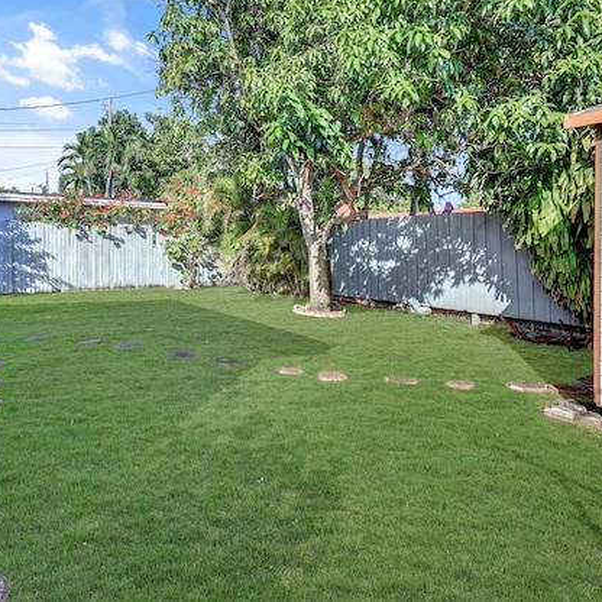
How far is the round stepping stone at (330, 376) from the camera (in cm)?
478.9
